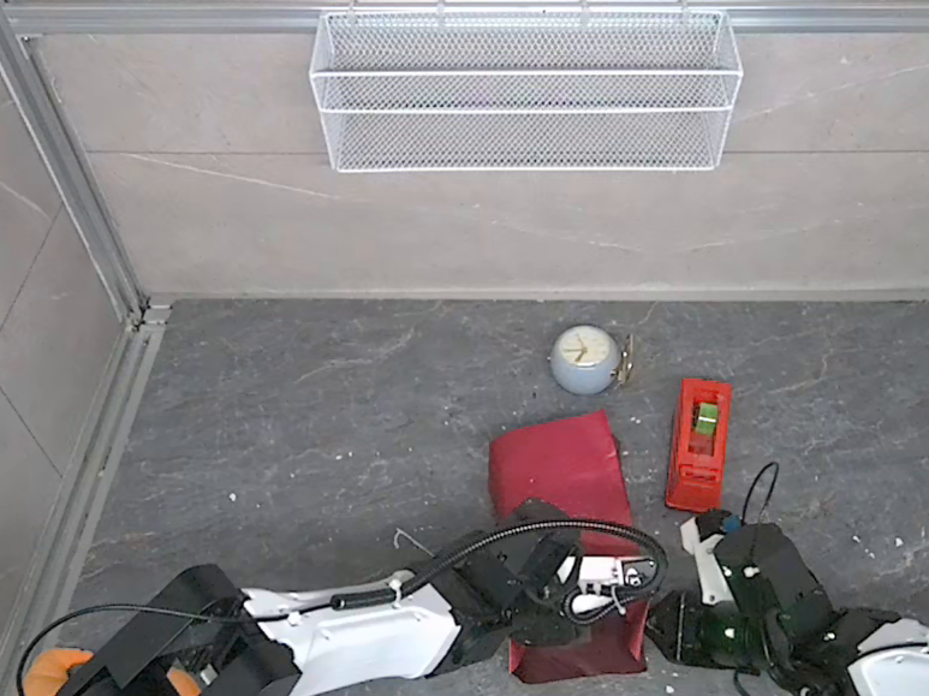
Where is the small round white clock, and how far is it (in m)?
(584, 358), 1.110 m
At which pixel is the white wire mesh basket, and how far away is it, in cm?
(376, 105), 95.2 cm
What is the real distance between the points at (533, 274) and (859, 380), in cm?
46.0
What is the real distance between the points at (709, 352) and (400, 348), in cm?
41.3
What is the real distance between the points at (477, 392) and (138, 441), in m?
0.425
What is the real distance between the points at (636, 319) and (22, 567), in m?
0.825
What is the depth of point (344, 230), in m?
1.180
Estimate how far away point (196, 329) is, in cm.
119.4
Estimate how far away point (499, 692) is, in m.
0.879
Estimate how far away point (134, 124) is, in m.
1.042
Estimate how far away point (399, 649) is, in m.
0.602
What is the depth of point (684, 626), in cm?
79.8
